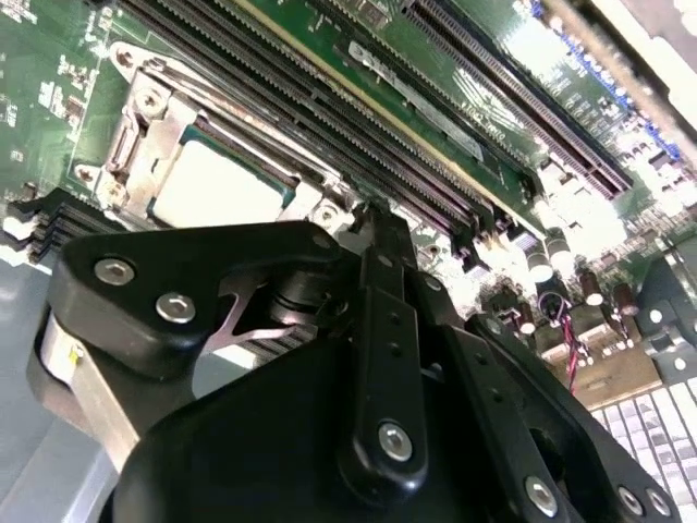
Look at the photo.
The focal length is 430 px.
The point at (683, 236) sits sixteen centimetres from the camera.
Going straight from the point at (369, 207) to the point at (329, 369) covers eight centimetres.
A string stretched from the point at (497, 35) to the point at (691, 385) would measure fourteen centimetres.
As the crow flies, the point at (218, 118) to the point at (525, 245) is eleven centimetres.
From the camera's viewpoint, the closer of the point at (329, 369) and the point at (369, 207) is the point at (329, 369).
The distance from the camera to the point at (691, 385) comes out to fifteen centimetres.
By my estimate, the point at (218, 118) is fourteen centimetres from the camera.
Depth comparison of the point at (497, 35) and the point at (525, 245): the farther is the point at (525, 245).
